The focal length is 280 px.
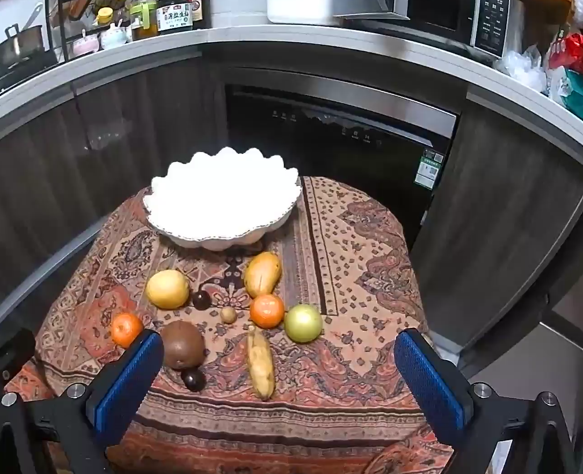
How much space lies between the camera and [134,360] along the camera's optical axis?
3.16 inches

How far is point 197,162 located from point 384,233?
410 mm

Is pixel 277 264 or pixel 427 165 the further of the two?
pixel 427 165

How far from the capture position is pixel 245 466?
0.729ft

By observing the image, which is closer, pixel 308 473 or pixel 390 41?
pixel 308 473

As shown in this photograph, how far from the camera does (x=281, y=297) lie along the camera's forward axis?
1.311 feet

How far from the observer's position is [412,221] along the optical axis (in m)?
0.625

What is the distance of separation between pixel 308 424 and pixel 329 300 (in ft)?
0.594

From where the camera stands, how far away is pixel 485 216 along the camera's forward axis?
500 millimetres

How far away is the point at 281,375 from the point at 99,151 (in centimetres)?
58.9

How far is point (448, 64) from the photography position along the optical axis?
1.173ft

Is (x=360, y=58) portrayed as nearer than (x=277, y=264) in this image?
No

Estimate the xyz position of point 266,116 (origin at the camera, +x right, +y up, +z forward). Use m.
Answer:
(-0.063, 0.315, 0.685)

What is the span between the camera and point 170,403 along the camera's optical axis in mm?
267

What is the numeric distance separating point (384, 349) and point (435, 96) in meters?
0.450

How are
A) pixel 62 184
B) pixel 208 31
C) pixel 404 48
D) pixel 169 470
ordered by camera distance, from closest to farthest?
1. pixel 169 470
2. pixel 404 48
3. pixel 62 184
4. pixel 208 31

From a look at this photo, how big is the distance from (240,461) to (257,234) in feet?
1.013

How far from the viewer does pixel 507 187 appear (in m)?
0.433

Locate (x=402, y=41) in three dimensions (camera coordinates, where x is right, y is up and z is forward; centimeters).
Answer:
(19.9, 34.5, 37.9)

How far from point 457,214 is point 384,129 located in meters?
0.243

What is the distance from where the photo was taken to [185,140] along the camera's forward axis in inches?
28.33

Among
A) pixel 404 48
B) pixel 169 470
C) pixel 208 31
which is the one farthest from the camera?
pixel 208 31

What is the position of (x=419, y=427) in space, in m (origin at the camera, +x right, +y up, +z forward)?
(0.157, -0.225, 0.253)
